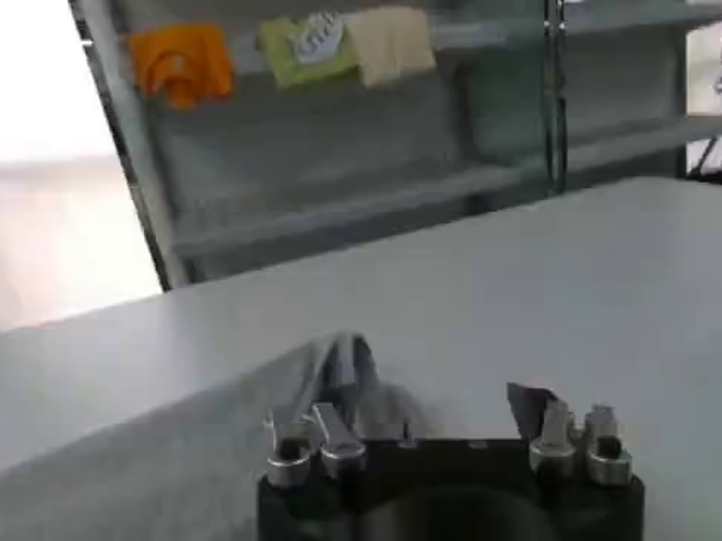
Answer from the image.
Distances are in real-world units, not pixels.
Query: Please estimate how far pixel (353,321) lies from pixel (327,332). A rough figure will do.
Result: 3 centimetres.
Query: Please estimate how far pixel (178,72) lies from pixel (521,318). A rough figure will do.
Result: 89 centimetres.
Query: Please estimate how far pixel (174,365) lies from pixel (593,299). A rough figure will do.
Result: 37 centimetres.
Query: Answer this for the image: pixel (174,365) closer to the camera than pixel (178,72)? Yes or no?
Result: Yes.
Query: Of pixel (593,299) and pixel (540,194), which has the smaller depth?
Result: Pixel (593,299).
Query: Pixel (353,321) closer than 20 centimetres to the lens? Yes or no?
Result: No.
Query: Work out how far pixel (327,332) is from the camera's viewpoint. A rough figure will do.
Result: 44 centimetres.
